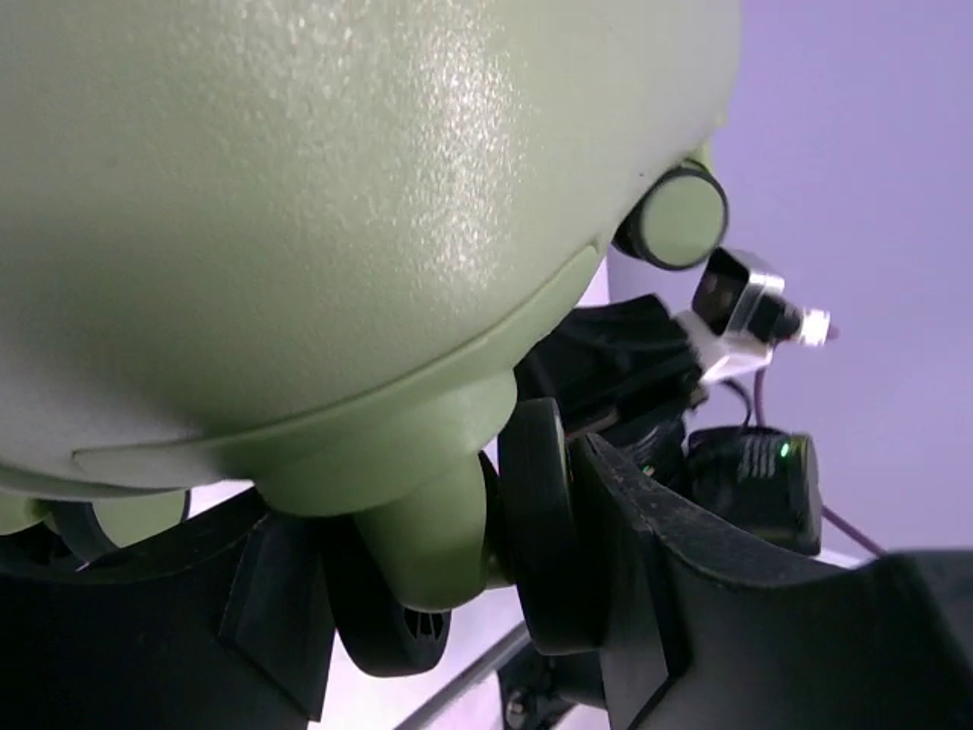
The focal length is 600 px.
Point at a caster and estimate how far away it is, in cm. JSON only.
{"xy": [535, 526], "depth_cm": 11.6}
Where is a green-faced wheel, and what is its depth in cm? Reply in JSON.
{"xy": [677, 215], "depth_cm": 31.9}
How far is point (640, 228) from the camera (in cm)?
32.0
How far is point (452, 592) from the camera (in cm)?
11.7
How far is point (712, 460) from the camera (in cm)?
34.2
